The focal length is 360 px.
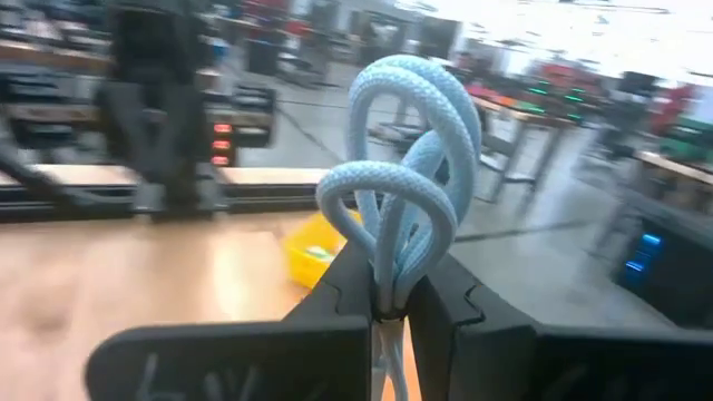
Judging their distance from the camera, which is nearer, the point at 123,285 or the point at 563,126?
the point at 123,285

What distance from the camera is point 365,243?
0.277ft

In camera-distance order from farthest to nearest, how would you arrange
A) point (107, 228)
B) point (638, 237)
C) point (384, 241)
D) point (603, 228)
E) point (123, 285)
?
point (603, 228) → point (638, 237) → point (107, 228) → point (123, 285) → point (384, 241)

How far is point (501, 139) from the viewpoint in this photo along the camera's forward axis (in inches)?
136.38

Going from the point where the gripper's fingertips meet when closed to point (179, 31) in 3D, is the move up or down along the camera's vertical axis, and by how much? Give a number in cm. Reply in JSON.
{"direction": "up", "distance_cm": 15.3}

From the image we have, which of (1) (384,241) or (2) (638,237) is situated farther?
(2) (638,237)

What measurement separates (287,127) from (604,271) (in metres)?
3.198

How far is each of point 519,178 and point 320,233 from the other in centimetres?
355.8

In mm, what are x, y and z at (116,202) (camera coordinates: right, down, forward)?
(-331, 4, 499)

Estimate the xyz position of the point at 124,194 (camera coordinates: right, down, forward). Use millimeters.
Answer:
(-343, -7, 533)

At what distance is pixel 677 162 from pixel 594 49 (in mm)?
1987

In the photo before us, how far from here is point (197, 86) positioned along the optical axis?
27.4 cm

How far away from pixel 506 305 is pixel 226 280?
1.423 ft

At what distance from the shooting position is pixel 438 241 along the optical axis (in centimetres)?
7.5

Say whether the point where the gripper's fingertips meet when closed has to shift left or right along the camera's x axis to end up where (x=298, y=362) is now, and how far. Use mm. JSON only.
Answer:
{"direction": "left", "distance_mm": 16}

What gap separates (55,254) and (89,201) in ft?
0.302

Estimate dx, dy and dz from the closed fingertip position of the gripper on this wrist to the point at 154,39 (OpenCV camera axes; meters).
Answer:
(-0.171, -0.146, 0.178)

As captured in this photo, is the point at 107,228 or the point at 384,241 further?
the point at 107,228

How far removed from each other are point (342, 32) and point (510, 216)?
3.424 m

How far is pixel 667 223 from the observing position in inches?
95.10

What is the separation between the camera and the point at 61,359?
0.312 m

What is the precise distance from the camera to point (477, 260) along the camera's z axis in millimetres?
2392

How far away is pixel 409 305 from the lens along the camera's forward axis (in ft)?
0.276

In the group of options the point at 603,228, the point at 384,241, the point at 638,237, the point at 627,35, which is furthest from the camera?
the point at 627,35

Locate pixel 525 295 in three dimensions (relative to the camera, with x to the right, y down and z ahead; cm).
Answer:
(101.0, 57.4, 214.5)

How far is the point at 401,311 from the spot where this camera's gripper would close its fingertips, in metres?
0.024

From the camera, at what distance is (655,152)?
2.631 metres
